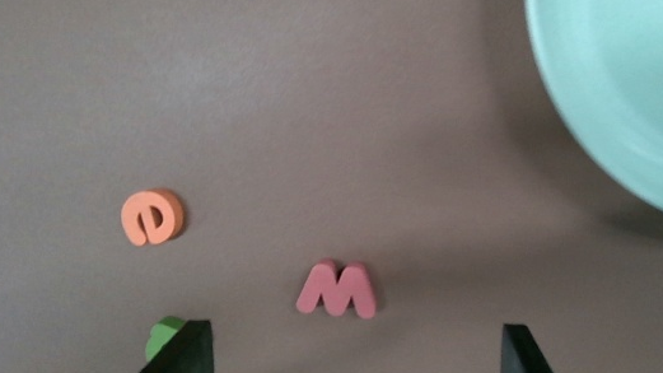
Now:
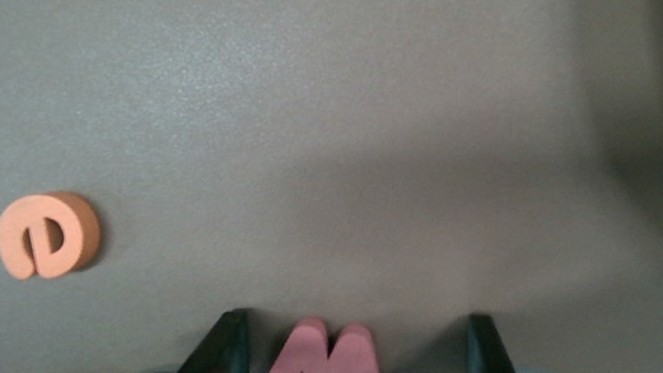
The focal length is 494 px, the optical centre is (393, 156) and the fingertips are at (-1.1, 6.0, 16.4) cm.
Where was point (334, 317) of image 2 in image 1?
[340, 257]
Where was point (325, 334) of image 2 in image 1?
[334, 268]
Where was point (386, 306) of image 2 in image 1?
[373, 248]
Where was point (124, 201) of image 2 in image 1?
[196, 191]
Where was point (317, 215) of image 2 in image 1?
[323, 192]
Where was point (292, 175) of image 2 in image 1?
[304, 166]
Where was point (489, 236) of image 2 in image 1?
[439, 197]
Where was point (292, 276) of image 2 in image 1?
[310, 232]
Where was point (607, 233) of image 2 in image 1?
[518, 187]
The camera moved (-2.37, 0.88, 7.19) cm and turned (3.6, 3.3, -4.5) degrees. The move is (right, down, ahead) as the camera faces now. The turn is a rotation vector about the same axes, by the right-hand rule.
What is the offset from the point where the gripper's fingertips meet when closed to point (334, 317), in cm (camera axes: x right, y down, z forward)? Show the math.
In image 1: (340, 257)
Lens distortion: small
Without the rotation = (340, 257) rotated by (-3.6, -3.3, 4.5) degrees = (301, 285)
Disparity in x = 301 − 334 = -33 px
Pixels from centre = 301 − 393 = -92 px
Depth = (focal length × move right − pixels from centre × move ahead) ÷ disparity = (494 × (-2.37) − (-92) × 7.19) ÷ (-33) = (-1170.78 − (-661.48)) ÷ (-33) = -509.3 ÷ (-33) = 15.4 cm
Right of the camera = (x − centre x) × depth ÷ focal length = (334 − 393) × 15.4 ÷ 494 = -1.8 cm
Down from the camera = (y − centre y) × depth ÷ focal length = (317 − 156) × 15.4 ÷ 494 = 5.0 cm
From the fingertips = (right, down, depth) − fingertips = (-1.8, 5.0, 15.4) − (-1.1, 6.0, 16.4) = (-0.7, -1.0, -1.0) cm
Between the fingers? maybe
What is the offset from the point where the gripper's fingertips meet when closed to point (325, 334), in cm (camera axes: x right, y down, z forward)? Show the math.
In image 1: (334, 268)
Lens distortion: small
Without the rotation = (334, 268) rotated by (-3.6, -3.3, 4.5) degrees = (294, 296)
Disparity in y = 296 − 334 = -38 px
Pixels from centre = 296 − 156 = 140 px
Depth = (focal length × move down − pixels from centre × move ahead) ÷ disparity = (494 × 0.88 − 140 × 7.19) ÷ (-38) = (434.72 − 1006.6) ÷ (-38) = -571.88 ÷ (-38) = 15.0 cm
Right of the camera = (x − centre x) × depth ÷ focal length = (325 − 393) × 15.0 ÷ 494 = -2.1 cm
Down from the camera = (y − centre y) × depth ÷ focal length = (334 − 156) × 15.0 ÷ 494 = 5.4 cm
From the fingertips = (right, down, depth) − fingertips = (-2.1, 5.4, 15.0) − (-1.1, 6.0, 16.4) = (-1.0, -0.6, -1.4) cm
Between the fingers? yes
